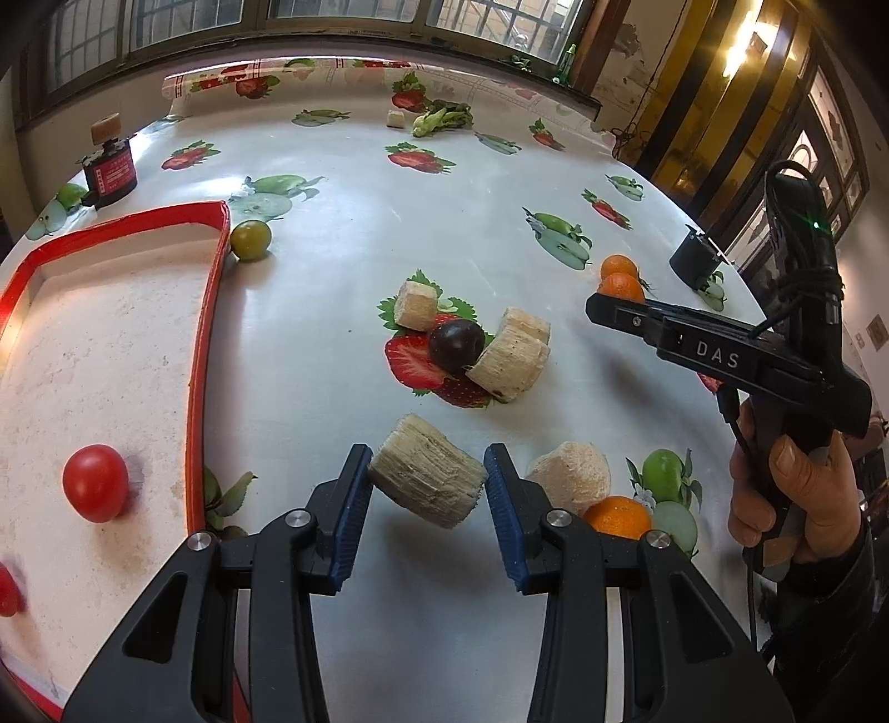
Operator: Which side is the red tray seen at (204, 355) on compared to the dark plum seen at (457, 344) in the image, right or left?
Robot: left
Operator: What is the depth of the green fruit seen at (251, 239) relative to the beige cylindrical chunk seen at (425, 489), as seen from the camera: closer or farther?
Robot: farther
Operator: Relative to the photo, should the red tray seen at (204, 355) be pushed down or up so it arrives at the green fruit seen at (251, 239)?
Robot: up
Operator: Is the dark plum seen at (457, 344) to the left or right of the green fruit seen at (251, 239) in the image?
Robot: right
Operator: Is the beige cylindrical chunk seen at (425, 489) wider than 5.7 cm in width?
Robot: Nope.
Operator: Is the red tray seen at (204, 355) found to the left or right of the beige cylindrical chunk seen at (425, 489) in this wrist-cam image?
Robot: left
